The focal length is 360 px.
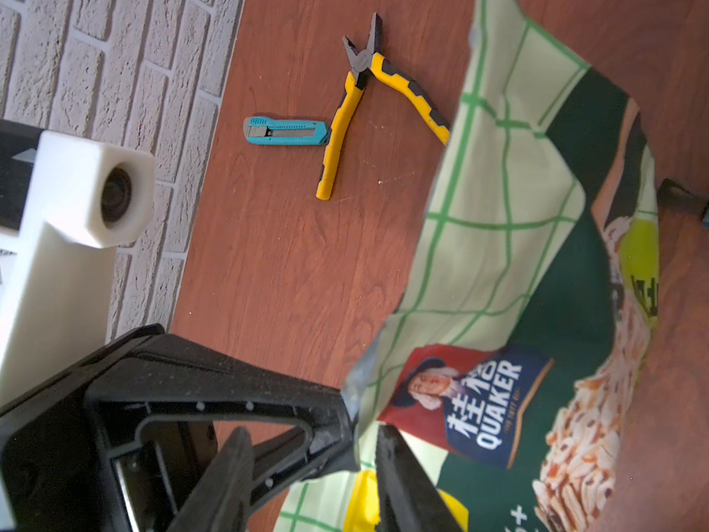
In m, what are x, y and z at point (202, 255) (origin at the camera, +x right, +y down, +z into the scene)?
(-0.240, -0.015, 0.539)

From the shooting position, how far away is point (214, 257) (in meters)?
0.52

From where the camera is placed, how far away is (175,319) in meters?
0.58

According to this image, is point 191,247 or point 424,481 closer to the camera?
point 424,481

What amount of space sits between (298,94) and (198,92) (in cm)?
25.5

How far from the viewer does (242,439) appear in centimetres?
8.8

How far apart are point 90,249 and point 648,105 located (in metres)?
0.30

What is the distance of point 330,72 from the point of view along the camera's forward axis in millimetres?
402

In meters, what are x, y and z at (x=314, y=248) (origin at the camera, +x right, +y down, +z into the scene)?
(-0.046, -0.018, 0.393)

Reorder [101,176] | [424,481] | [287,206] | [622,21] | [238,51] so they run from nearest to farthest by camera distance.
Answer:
[424,481]
[101,176]
[622,21]
[287,206]
[238,51]

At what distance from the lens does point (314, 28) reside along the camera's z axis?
42.6cm

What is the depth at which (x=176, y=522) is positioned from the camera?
64mm

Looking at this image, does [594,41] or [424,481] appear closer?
[424,481]

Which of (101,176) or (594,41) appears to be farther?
(594,41)

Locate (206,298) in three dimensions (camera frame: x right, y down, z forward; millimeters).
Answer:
(-226, 45, 522)

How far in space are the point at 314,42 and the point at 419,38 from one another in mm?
152

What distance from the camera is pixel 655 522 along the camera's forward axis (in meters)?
0.22

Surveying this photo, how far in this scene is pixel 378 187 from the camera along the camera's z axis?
0.35 metres

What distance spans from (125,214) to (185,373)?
2.23 inches

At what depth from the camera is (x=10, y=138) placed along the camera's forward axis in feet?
0.32

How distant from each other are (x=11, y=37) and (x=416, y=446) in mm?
605

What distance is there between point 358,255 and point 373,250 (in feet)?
0.06

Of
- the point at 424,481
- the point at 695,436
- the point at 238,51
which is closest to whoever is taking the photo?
the point at 424,481
